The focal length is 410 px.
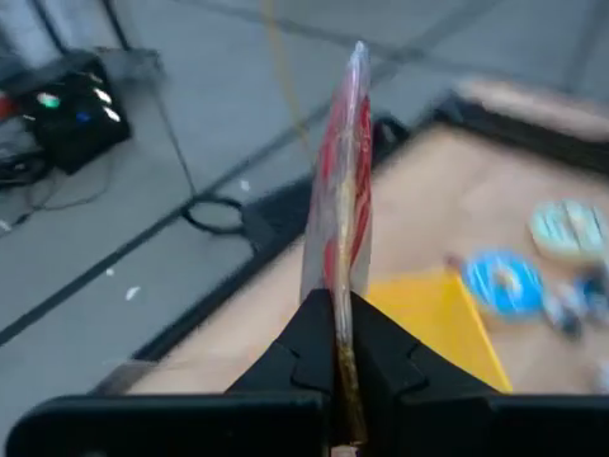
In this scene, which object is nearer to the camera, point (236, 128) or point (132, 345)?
point (132, 345)

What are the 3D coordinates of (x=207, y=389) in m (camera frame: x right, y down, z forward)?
(-0.103, 0.171, 0.431)

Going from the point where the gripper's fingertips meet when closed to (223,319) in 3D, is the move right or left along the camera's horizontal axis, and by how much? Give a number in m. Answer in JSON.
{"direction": "left", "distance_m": 0.103}

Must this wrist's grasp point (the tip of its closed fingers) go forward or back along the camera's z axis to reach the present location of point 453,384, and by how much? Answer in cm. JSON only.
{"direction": "back", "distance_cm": 4.9}

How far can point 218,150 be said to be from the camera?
226.6 centimetres

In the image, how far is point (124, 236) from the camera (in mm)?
1869

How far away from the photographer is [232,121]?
8.036 ft

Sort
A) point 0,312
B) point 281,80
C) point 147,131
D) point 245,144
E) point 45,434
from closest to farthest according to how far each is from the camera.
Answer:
point 45,434 < point 0,312 < point 245,144 < point 147,131 < point 281,80

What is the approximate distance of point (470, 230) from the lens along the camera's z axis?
0.539 m

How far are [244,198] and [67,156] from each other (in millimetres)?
1090

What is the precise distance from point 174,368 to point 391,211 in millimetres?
345

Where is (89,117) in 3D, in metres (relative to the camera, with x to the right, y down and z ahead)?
(-1.192, -0.615, 2.237)

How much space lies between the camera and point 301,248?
0.553 metres

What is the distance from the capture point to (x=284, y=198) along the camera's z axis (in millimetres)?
1002

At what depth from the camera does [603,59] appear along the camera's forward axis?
2.418m

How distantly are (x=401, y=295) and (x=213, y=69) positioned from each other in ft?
9.575

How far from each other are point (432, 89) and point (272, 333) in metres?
2.317

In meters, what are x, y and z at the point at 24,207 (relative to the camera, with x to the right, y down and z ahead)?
(-1.479, -0.111, 2.114)

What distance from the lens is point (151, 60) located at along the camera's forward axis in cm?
312.5

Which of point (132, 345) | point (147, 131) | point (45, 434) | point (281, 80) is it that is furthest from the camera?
point (281, 80)

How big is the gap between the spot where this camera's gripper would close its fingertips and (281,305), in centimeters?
39.2

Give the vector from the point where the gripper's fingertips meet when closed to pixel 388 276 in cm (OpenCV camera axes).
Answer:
(9.6, 3.8, 39.5)

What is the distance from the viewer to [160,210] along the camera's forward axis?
196.8cm

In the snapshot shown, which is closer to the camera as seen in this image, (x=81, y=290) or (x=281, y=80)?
(x=81, y=290)

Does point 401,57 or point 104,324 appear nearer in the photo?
point 104,324

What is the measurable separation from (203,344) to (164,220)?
1.551 m

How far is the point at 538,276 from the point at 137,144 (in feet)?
7.821
